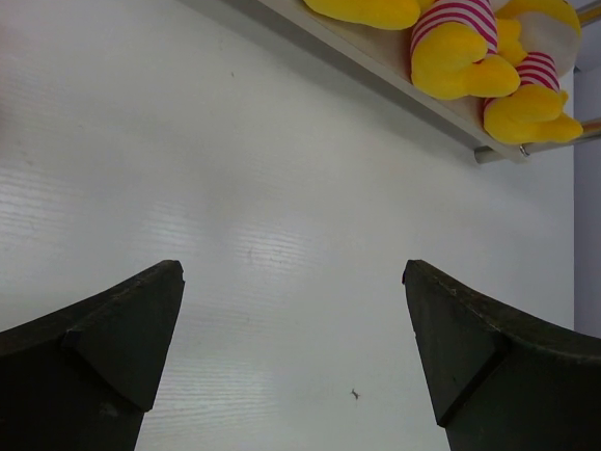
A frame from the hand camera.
<question>Let me know the depth of the spot at (482, 421). Answer in millimeters.</question>
<answer>From the look of it, the spot at (482, 421) is 86 mm from the camera.</answer>
<question>Depth reading at the spot at (78, 128)? Answer in millimeters.</question>
<answer>The distance from the camera to the spot at (78, 128) comes out to 276 mm.</answer>
<question>For this image, is the camera closer to the spot at (299, 409) or not, when compared with the spot at (384, 117)?</question>
<answer>Yes</answer>
<question>What's the camera's distance to the spot at (375, 205)? Answer in millimeters.</question>
<answer>The spot at (375, 205) has a depth from the camera of 440 mm.</answer>
